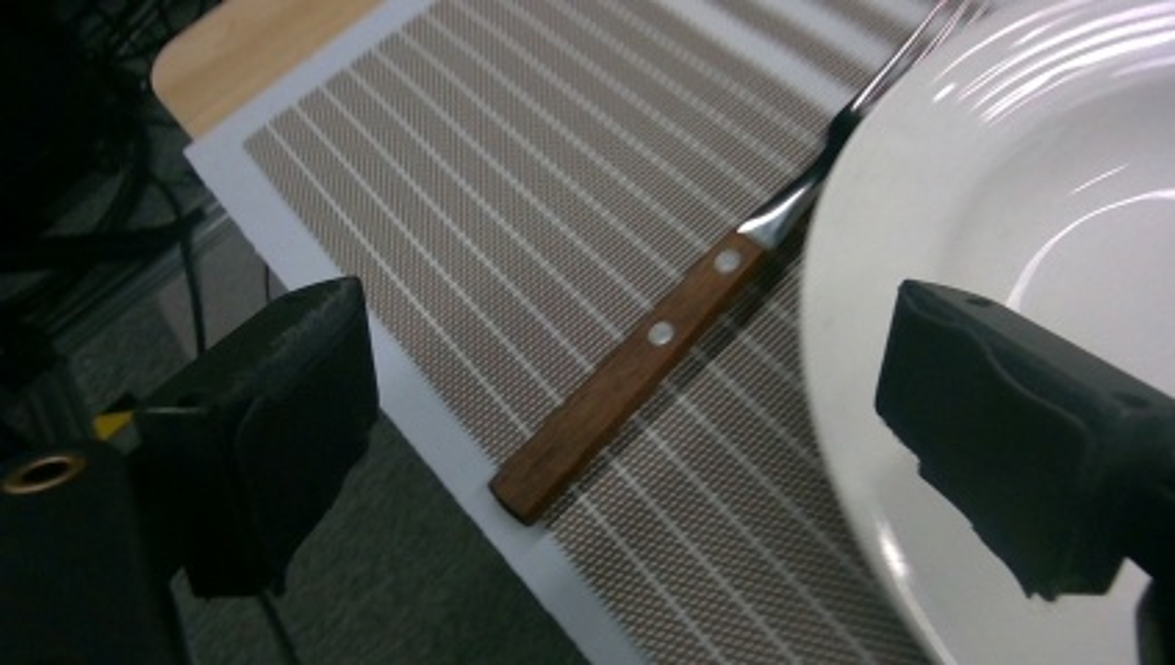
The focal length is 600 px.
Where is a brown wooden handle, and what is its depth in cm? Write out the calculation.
Position in the image: (550, 464)
Edge pixels: (507, 506), (751, 241)
Apparent size = √((751 - 507)² + (506 - 241)²) = 360 px
Real size ≈ 10.7 cm
Depth = focal length · real size / apparent size = 600 · 10.7 / 360 = 17.8 cm
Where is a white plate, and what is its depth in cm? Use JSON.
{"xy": [1001, 189], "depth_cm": 16.2}
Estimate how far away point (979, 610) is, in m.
0.118
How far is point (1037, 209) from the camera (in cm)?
16.8
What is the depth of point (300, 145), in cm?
23.7
